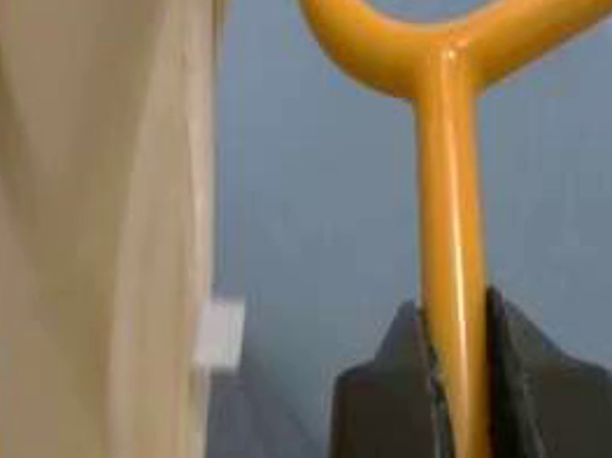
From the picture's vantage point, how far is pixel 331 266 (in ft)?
2.163

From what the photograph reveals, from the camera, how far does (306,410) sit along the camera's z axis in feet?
2.257

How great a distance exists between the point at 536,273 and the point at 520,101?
9.4 centimetres

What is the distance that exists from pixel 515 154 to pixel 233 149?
0.270 m

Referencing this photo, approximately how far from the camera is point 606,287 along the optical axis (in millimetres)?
513

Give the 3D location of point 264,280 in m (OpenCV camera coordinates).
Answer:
(-0.036, 0.036, 0.708)

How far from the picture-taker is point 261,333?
715 mm

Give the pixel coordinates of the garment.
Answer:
(91, 266)

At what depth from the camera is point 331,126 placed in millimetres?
648

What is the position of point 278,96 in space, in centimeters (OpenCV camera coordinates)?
(-2.1, -8.4, 67.7)

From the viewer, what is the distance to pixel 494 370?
0.121m

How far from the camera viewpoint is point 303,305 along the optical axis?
2.242 feet

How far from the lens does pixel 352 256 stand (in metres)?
0.647
